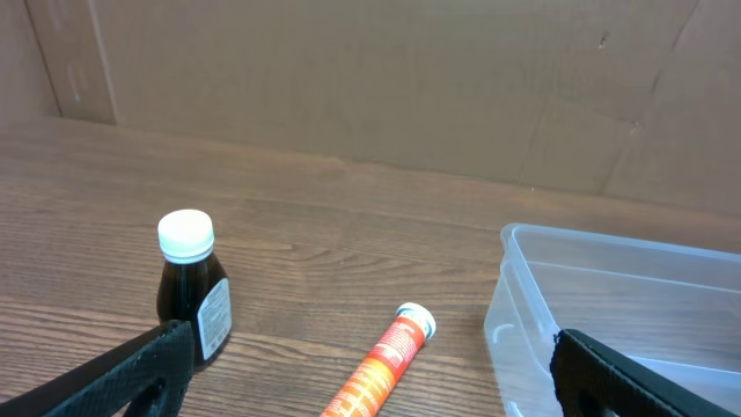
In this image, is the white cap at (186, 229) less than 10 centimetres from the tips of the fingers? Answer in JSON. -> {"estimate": false}
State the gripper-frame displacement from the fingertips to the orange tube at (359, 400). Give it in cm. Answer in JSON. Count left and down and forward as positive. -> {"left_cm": 0.7, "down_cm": 13.0, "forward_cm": 8.1}
